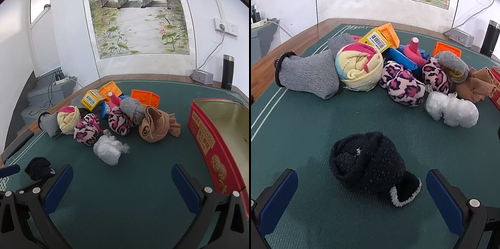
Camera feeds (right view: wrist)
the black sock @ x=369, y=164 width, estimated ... 5 centimetres.
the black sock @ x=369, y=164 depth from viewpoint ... 11 centimetres.
